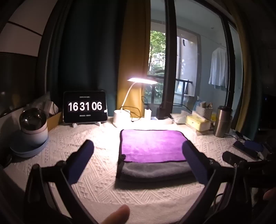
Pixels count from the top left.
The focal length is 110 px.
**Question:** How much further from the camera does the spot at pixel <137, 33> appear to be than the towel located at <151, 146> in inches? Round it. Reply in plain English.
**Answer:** The spot at pixel <137, 33> is farther by 4 in.

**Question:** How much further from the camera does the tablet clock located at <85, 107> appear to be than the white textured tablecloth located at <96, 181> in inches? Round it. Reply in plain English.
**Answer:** The tablet clock located at <85, 107> is farther by 13 in.

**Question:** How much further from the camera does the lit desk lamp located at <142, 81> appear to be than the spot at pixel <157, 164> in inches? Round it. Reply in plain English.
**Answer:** The lit desk lamp located at <142, 81> is farther by 7 in.

